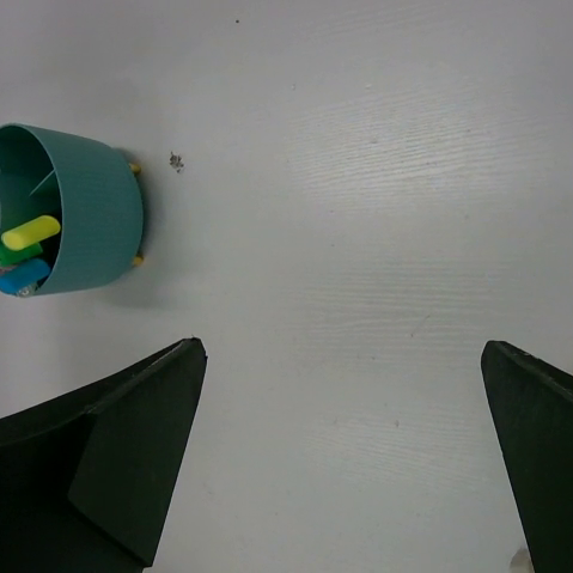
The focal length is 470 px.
Forward distance along the gripper's pointing direction, fingertips to the round teal tub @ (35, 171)?
=> approx. 27.6 cm
Which way, and how far, should the hand shift sideways to be centered on the round teal tub?
=> left 28.3 cm
